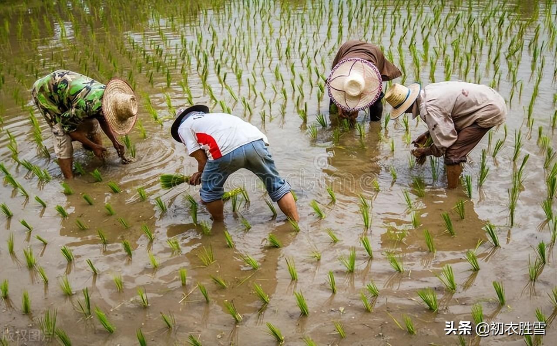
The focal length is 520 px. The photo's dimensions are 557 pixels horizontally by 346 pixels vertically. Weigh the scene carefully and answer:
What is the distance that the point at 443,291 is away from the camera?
278cm

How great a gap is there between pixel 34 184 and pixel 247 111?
2203 mm

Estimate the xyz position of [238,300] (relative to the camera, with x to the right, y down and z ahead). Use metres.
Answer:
(-0.22, 0.71, 2.86)

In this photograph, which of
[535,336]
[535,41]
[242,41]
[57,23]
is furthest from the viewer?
[57,23]

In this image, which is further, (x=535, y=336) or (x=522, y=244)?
(x=522, y=244)

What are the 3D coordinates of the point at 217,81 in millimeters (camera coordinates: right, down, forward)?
(-745, -1110, 6273)

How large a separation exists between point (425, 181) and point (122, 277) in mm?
2343

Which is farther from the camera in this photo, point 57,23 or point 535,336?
point 57,23

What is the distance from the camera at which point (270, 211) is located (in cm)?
379

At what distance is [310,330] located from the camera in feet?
8.54

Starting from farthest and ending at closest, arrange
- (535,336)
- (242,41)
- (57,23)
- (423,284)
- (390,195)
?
1. (57,23)
2. (242,41)
3. (390,195)
4. (423,284)
5. (535,336)

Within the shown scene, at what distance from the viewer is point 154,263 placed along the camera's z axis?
10.4 ft

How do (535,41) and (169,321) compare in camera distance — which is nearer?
(169,321)

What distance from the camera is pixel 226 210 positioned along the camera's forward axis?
12.6ft

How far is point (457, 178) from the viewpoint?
151 inches

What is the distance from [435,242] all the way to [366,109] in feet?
7.64

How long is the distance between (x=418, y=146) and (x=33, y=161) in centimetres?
341

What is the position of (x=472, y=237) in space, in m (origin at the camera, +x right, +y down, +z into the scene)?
(1.22, 0.41, 3.24)

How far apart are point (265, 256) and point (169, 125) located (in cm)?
242

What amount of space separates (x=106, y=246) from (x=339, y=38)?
489 centimetres

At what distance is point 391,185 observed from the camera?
400 centimetres

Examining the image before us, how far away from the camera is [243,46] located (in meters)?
7.14

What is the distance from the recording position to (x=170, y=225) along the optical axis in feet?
12.1
